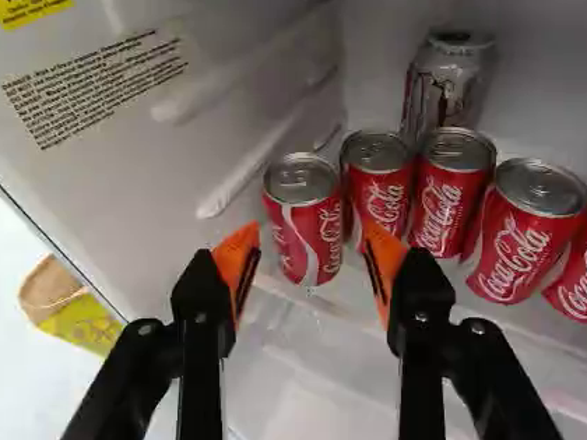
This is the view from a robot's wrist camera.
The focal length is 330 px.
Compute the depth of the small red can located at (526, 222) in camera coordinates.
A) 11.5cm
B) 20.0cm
B

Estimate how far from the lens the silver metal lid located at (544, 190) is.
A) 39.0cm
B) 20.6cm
B

